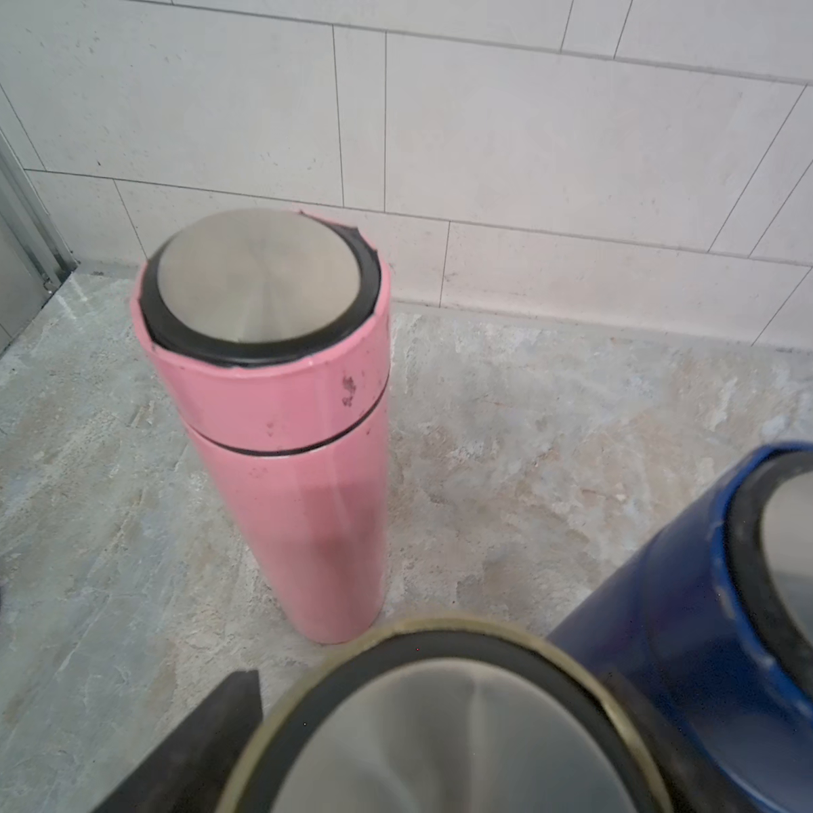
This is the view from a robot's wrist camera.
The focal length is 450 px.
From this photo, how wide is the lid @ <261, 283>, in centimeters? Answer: 5.4 centimeters
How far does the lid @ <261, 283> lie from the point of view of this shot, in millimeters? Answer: 108 millimeters
